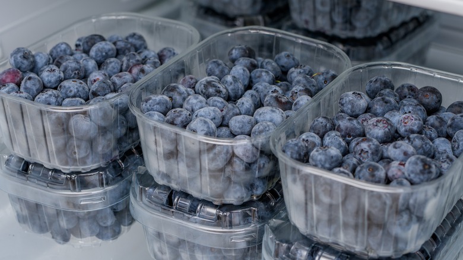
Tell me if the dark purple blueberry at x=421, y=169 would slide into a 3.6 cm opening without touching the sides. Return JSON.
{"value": true}
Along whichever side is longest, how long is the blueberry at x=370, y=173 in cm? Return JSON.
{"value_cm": 1.6}
